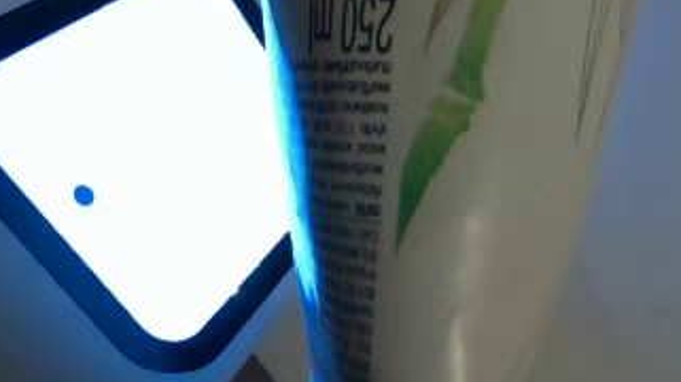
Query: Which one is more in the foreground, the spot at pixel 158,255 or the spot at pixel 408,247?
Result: The spot at pixel 408,247 sits closer.
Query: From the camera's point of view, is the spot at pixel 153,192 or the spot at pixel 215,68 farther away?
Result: Probably the spot at pixel 215,68.
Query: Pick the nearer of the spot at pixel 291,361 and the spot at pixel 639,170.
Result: The spot at pixel 639,170, by the look of it.
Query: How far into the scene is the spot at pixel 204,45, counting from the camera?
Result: That's 16.9 cm.
